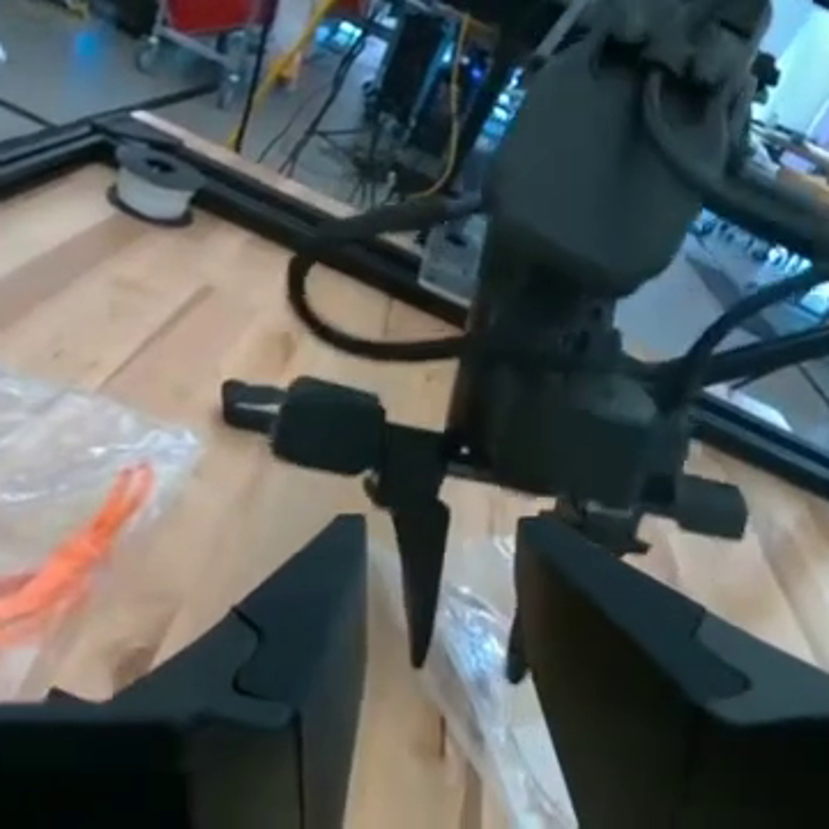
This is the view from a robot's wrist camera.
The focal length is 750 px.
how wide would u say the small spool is It measures about 5.5 centimetres.
